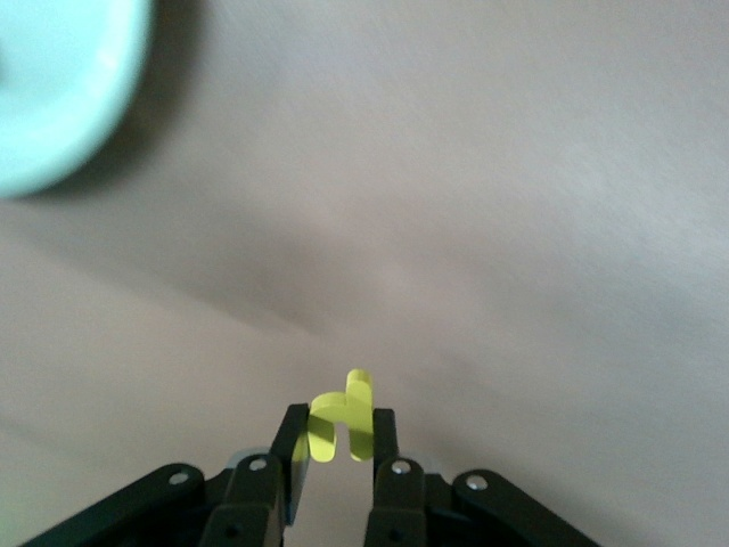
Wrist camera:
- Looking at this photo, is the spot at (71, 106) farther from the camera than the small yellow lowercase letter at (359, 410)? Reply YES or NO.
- YES
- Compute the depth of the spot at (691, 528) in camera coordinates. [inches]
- Its depth is about 10.0 in.
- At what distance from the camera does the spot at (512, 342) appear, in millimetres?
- About 226 mm.
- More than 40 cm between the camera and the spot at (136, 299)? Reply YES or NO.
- NO
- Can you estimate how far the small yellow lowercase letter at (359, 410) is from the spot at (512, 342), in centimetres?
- About 11.4 cm apart.
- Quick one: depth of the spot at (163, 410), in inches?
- Somewhere near 10.3 in.
